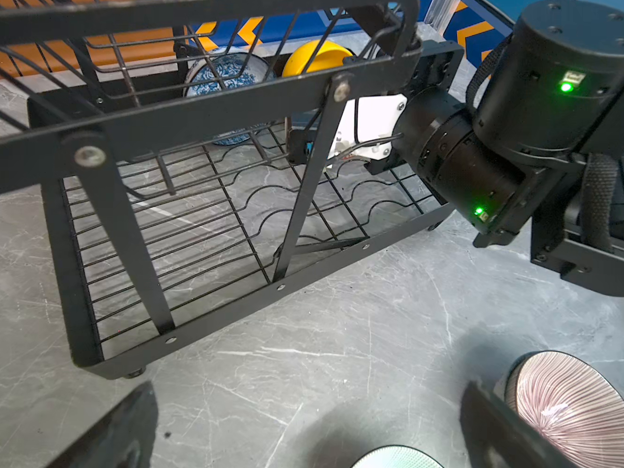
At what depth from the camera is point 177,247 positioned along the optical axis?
343 millimetres

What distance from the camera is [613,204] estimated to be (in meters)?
0.180

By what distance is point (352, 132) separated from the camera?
231 mm

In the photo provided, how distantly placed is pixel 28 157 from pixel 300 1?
92mm

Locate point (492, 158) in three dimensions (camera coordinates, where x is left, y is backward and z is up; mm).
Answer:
(-118, -204, 47)

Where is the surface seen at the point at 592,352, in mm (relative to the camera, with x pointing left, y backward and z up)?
(-338, -384, -132)

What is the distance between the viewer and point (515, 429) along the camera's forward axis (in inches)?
3.01

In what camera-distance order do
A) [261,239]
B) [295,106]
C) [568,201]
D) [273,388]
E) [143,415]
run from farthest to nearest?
[261,239]
[273,388]
[568,201]
[295,106]
[143,415]

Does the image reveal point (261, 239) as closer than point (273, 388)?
No

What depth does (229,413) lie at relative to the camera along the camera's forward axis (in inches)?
11.11

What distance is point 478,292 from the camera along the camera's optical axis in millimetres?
392

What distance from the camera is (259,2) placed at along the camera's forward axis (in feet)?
0.293

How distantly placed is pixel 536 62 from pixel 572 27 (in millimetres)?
20

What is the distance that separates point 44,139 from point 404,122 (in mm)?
221

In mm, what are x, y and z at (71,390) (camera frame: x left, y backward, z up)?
(202, -268, -122)

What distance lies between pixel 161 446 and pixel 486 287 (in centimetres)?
38.1

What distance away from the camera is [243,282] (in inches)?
13.34

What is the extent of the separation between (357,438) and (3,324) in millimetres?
330

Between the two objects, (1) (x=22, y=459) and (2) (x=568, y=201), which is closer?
(2) (x=568, y=201)

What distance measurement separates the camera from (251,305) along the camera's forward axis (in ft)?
0.949

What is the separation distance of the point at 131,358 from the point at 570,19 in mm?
337

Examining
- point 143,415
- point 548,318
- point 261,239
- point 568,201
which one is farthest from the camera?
point 548,318

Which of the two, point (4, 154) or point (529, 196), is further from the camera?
point (529, 196)
